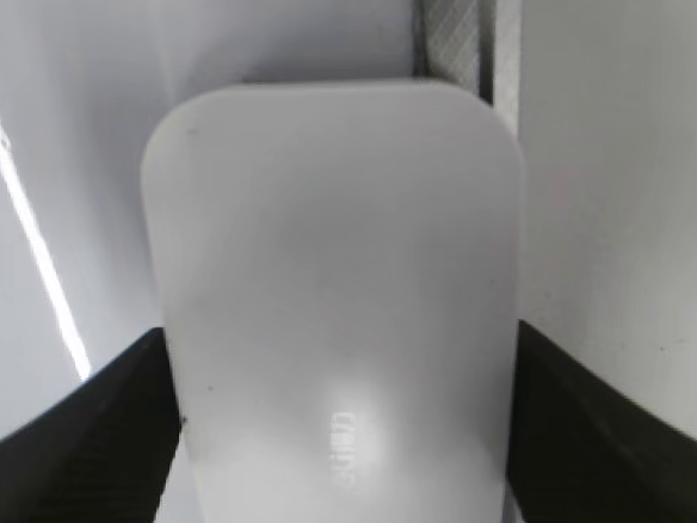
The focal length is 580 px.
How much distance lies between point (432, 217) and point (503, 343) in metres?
0.026

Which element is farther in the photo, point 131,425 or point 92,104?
point 92,104

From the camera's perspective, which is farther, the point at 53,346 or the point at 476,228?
the point at 53,346

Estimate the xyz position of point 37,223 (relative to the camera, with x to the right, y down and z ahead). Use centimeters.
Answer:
(-7.6, -0.9, 14.3)

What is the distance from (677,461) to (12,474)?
0.263 feet

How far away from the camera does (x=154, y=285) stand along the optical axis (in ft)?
0.489

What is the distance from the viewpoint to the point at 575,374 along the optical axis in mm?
95

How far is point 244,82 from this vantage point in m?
0.122

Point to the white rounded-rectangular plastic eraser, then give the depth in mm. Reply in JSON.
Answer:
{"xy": [332, 321], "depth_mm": 100}

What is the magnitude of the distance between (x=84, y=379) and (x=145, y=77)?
0.287 ft

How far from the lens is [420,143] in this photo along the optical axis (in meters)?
0.090

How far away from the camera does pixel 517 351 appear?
105 mm

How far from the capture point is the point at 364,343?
0.102 meters

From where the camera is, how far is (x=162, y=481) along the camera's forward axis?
0.110 meters

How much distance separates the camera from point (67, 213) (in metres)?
0.142

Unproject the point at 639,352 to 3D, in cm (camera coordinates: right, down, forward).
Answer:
(7.9, 2.5, 16.2)

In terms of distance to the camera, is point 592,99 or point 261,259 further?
point 592,99

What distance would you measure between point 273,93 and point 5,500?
6.2cm
